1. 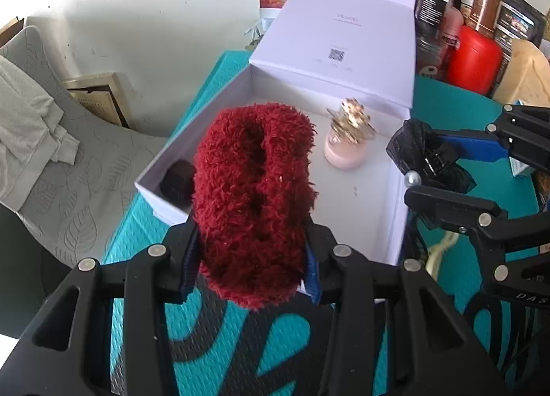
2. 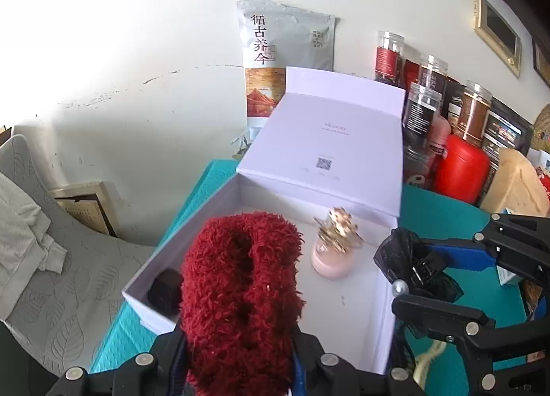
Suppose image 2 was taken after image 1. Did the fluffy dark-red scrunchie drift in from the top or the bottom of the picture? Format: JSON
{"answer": "the top"}

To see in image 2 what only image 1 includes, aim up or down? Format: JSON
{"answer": "down"}

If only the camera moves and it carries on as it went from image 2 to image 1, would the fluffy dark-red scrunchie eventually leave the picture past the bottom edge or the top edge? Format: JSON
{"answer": "the top edge"}

